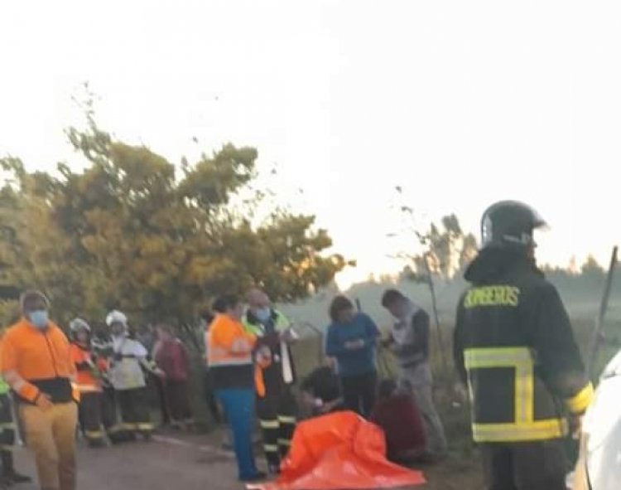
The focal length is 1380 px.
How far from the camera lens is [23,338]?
32.7 feet

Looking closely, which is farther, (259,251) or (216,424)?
(259,251)

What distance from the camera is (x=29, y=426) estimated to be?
32.5 ft

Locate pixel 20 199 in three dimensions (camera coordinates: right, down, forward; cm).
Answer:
(-576, -90, 2728)

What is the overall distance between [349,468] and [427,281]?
446cm

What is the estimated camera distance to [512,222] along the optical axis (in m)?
5.69

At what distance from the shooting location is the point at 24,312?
402 inches

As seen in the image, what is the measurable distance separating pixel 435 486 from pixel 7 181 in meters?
20.0

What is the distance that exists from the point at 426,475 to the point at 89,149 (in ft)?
47.5

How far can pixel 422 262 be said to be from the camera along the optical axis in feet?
50.0

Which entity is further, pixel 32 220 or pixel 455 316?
pixel 32 220

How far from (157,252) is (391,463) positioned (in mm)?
11537

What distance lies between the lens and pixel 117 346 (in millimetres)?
17016

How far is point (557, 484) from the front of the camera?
18.4 ft

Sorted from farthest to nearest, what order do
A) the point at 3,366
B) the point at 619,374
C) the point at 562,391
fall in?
the point at 3,366 > the point at 562,391 > the point at 619,374

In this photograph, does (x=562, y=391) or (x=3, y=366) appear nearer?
(x=562, y=391)

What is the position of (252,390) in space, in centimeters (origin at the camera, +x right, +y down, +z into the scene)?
(-48, 120, 1140)

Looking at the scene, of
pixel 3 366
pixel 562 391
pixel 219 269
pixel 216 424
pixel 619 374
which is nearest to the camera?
pixel 619 374

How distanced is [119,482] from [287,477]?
2523mm

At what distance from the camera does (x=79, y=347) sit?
52.1 feet

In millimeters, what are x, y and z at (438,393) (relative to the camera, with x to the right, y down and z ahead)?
(1283, 1487, 13797)

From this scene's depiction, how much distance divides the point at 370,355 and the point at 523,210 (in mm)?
7107

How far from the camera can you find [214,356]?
11.3 metres
